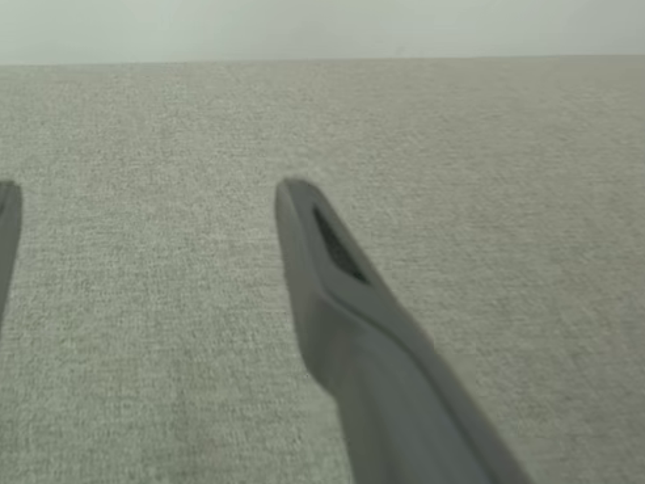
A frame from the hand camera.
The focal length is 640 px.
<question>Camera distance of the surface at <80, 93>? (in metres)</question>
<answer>0.295</answer>
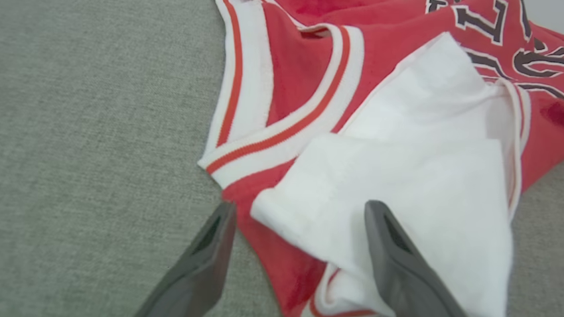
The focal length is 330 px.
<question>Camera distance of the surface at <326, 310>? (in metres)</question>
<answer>0.086</answer>
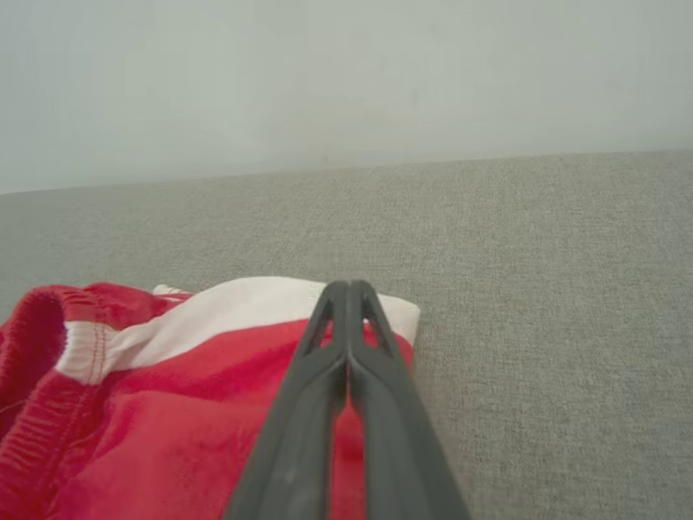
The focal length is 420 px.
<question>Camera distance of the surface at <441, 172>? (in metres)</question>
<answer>0.296</answer>
